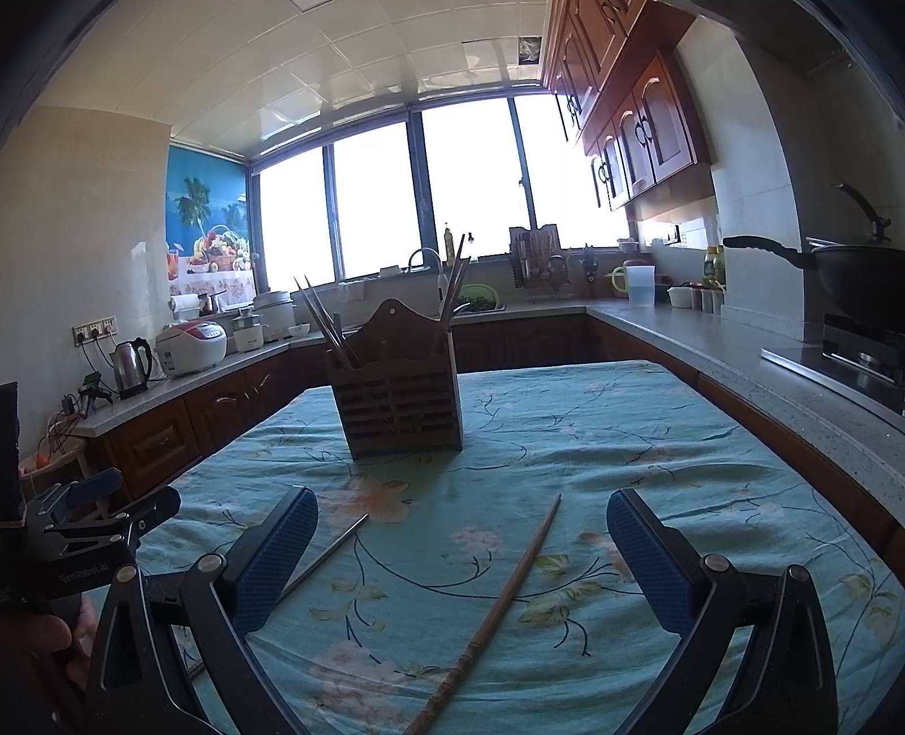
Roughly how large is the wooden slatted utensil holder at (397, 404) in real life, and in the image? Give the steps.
True size ≈ 19.0 cm
Edges: (386, 300), (398, 452)
Size in pixels = √((398 − 386)² + (452 − 300)²) = 152 px
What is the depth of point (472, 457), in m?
0.381
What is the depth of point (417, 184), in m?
1.930
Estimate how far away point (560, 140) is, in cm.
176.0
